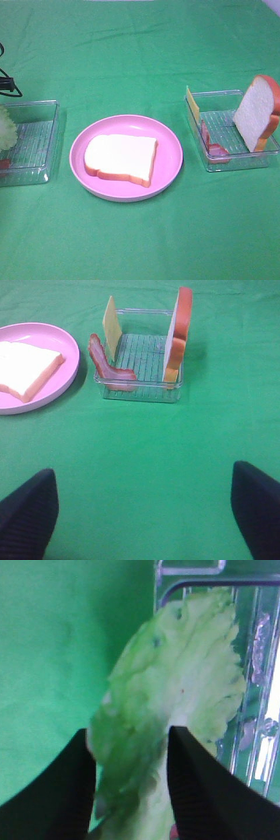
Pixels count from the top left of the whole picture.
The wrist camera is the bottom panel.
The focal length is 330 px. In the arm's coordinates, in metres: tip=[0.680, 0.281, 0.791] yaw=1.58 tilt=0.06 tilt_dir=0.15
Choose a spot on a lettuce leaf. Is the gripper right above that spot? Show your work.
Lettuce leaf: at (178, 685)
Going straight down, the gripper lands at: (129, 751)
Error right in the image: about 0.018 m
Error up in the image: about 0.022 m
Image right, in the arm's axes = (cos(yaw), sin(yaw)) = (cos(1.58), sin(1.58)) = (-0.009, 1.000)
Image up, in the arm's axes = (-sin(yaw), cos(yaw)) = (-1.000, -0.009)
Move = error right * image right + error up * image up = 0.018 * (-0.009, 1.000) + 0.022 * (-1.000, -0.009) = (-0.022, 0.018) m
Target = tip + move = (0.680, 0.281) + (-0.022, 0.018) = (0.658, 0.299) m
Length of the move = sqrt((-0.022)^2 + 0.018^2) = 0.028 m
Lined up (within 0.02 m)? 0.028 >= 0.02, so no
